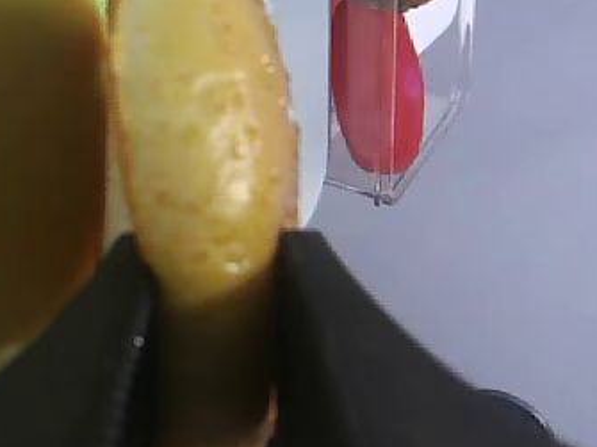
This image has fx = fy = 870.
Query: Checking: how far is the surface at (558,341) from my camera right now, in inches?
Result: 67.6in.
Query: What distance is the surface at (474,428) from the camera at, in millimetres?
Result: 74mm.
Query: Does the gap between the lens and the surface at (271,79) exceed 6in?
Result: No.
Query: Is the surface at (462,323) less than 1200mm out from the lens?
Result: No.
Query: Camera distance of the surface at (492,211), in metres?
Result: 1.673m.
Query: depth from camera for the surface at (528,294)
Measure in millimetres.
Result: 1709mm.
